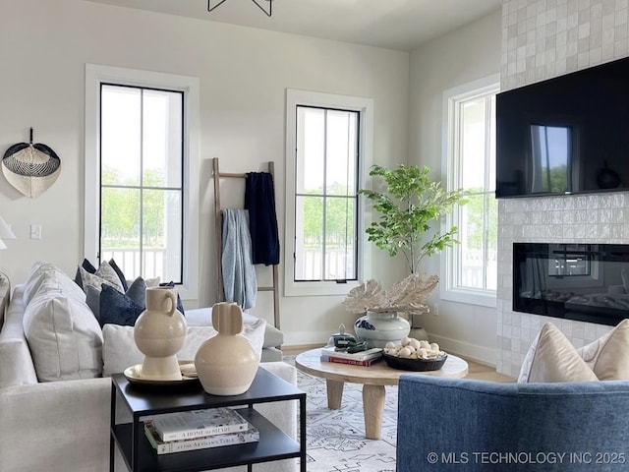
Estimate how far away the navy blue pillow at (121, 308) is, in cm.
233.8
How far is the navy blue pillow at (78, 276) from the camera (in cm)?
405.5
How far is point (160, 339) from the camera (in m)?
1.748
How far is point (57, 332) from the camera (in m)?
1.952
